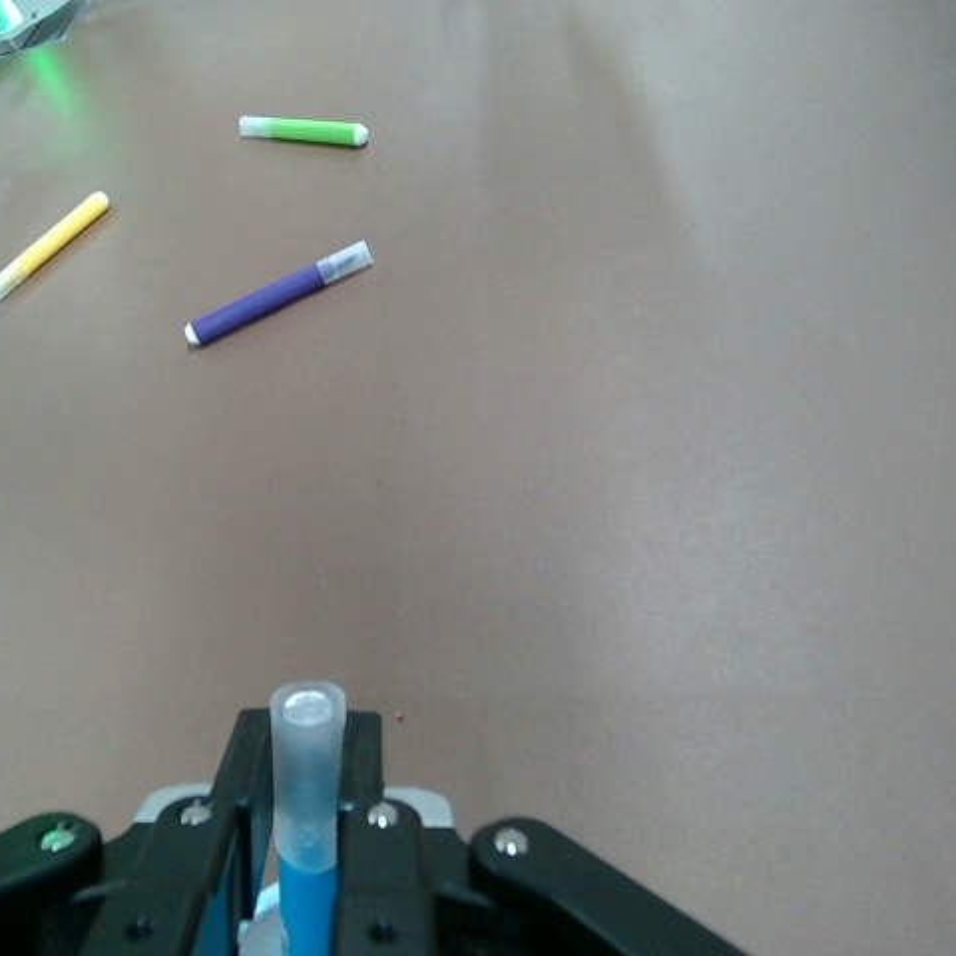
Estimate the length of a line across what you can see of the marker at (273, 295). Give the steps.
Actual size ≈ 13.0 cm
Endpoints: (188, 338), (367, 250)
Size in pixels = sqrt((367 - 188)^2 + (338 - 250)^2) = 199 px
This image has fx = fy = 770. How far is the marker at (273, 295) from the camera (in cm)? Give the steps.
Distance = focal length * actual size / size in pixels = 770 * 13.0 / 199 = 50.3 cm
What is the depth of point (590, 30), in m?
0.599
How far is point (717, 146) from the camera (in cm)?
47.5
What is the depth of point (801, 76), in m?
0.492
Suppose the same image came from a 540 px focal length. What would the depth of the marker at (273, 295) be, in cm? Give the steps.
Distance = focal length * actual size / size in pixels = 540 * 13.0 / 199 = 35.3 cm
